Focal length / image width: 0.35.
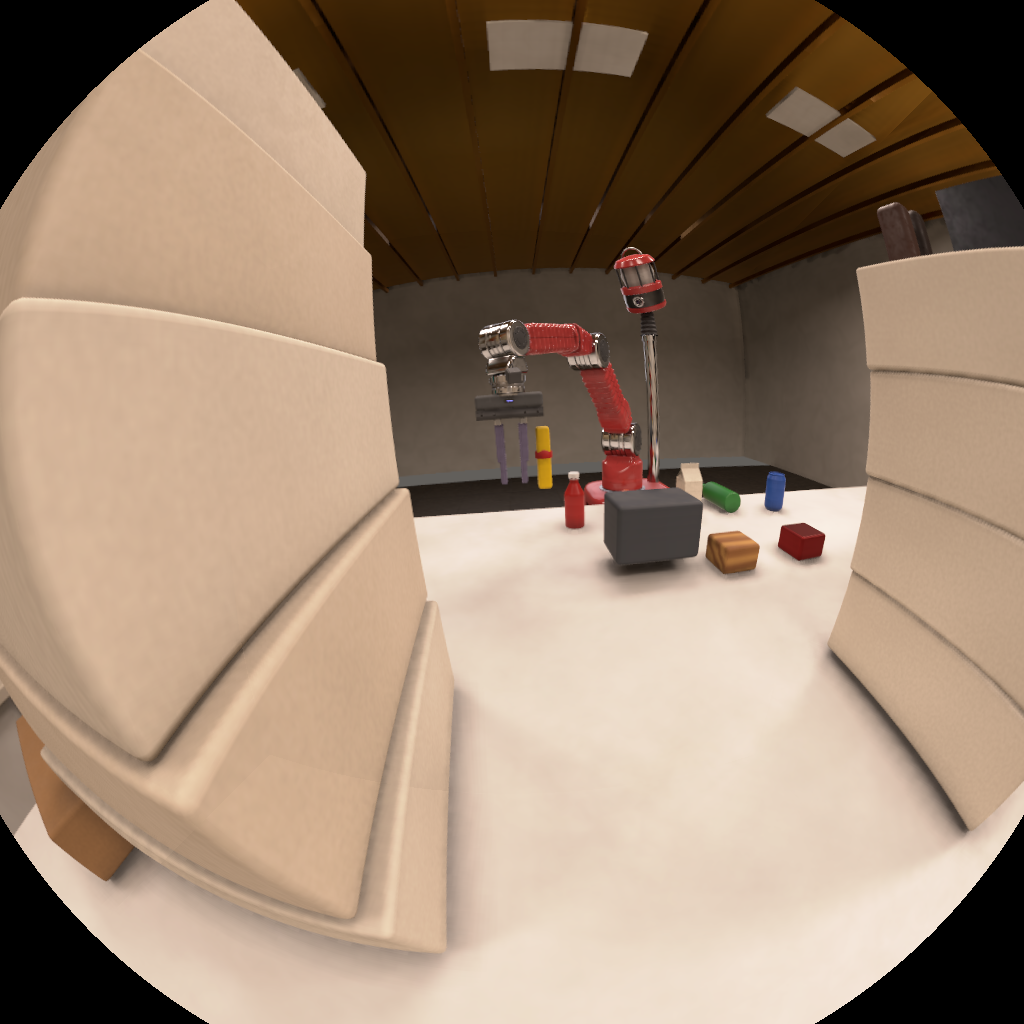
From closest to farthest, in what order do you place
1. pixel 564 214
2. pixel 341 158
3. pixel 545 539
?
pixel 341 158 → pixel 545 539 → pixel 564 214

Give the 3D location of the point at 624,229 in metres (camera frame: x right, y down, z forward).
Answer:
(1.528, -3.836, 3.644)

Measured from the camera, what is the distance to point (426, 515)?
399.1 cm

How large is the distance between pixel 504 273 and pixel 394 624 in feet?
21.702

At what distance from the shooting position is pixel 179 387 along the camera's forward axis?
78mm

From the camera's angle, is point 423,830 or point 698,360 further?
point 698,360

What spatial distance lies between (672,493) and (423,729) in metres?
0.633

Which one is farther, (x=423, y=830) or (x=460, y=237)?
(x=460, y=237)

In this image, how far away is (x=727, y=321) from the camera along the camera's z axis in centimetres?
544.4

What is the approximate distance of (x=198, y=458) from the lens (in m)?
0.091

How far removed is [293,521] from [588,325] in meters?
6.516

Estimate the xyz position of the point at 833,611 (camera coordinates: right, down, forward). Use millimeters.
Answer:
(575, 178, 442)

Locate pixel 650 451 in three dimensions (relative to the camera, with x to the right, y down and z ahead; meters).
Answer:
(0.542, -0.237, 1.321)

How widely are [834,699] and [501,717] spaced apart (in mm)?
439

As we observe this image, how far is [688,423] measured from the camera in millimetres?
6103

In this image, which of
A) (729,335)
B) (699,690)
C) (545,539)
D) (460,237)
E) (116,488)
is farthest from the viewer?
(729,335)

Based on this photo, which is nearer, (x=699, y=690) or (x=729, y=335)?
(x=699, y=690)

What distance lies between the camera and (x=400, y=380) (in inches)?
232.68

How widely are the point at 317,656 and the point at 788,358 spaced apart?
6865mm

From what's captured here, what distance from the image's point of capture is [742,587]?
0.579 metres

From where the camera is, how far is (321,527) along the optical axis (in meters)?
0.187

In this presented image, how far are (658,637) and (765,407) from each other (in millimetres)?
6912

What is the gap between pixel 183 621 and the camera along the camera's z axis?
0.077m
